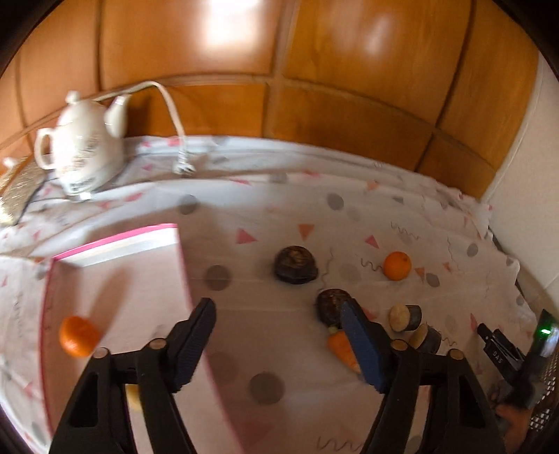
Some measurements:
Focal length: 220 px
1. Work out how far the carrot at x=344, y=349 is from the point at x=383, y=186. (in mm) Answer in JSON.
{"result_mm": 285}
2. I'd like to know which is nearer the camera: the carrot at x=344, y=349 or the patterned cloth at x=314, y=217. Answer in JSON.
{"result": "carrot"}
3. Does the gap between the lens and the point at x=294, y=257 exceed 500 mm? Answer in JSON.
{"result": false}
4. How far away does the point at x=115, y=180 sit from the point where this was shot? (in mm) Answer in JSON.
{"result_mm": 294}
